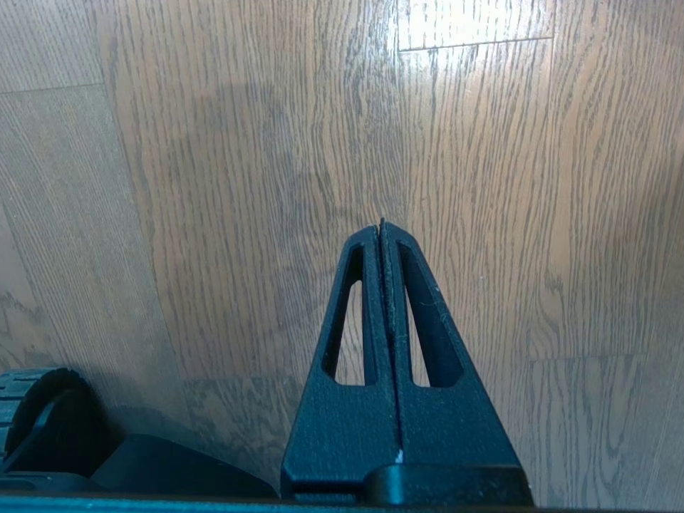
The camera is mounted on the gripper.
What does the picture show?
A closed black gripper with two slotted, tapered fingers is seen over a wood-grain floor, with part of a dark ribbed wheel at the lower left.
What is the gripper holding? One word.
Nothing
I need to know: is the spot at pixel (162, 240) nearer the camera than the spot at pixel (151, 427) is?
Yep.
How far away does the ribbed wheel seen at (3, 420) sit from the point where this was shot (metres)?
0.399 m.
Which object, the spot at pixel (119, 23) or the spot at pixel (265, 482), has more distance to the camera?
The spot at pixel (265, 482).
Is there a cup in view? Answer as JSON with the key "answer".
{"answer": "no"}
